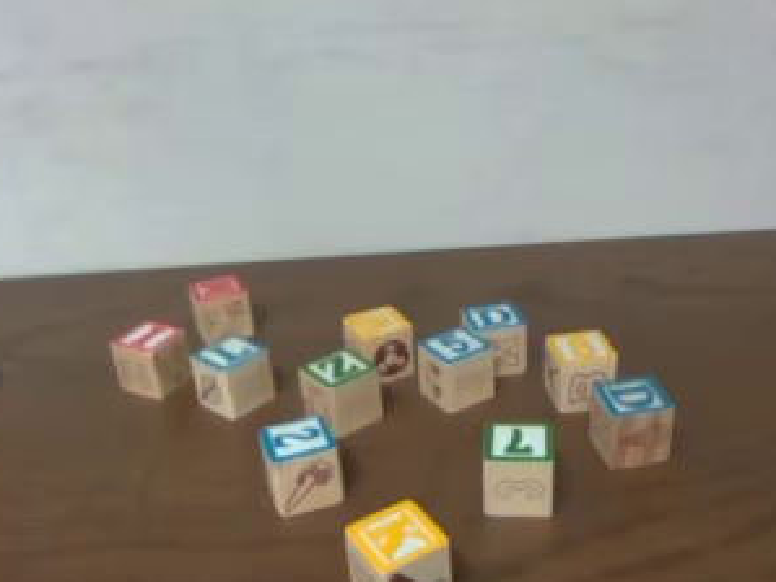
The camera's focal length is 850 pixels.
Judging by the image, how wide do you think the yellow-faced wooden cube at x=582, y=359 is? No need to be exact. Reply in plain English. The yellow-faced wooden cube at x=582, y=359 is approximately 4 centimeters in width.
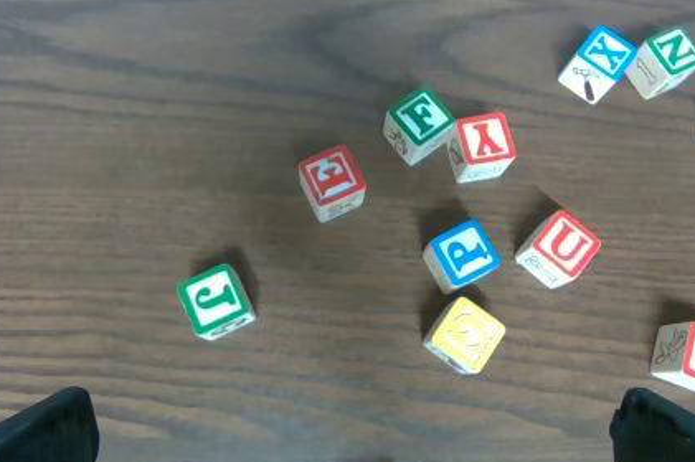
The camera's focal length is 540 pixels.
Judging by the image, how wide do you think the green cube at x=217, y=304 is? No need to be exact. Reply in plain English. The green cube at x=217, y=304 is approximately 3 centimeters in width.
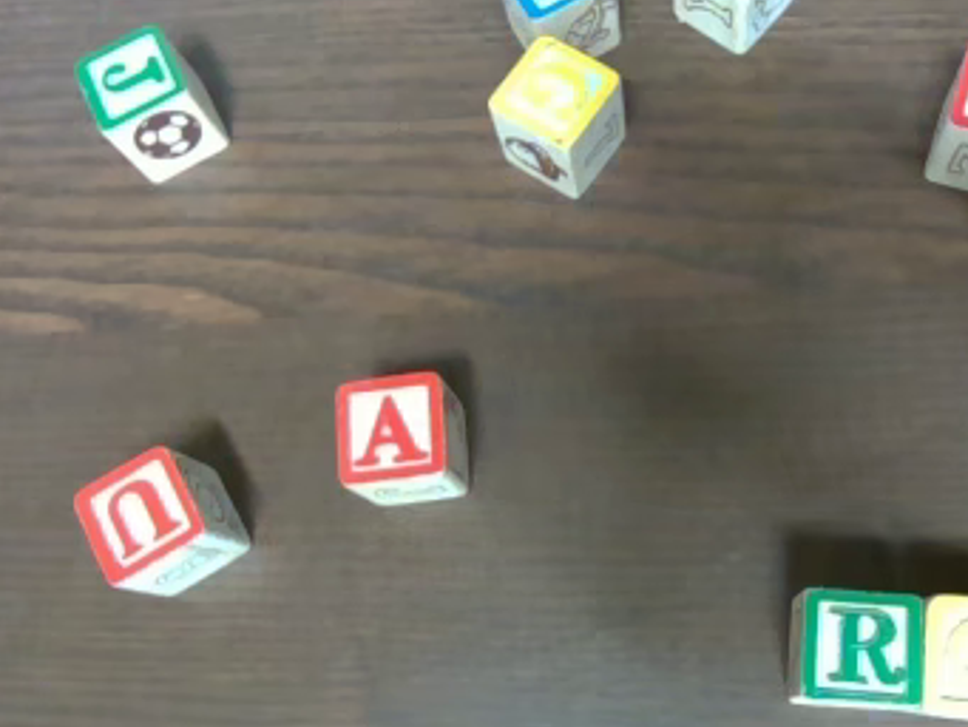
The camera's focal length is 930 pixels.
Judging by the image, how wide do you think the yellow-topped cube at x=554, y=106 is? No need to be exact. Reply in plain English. The yellow-topped cube at x=554, y=106 is approximately 4 centimeters in width.
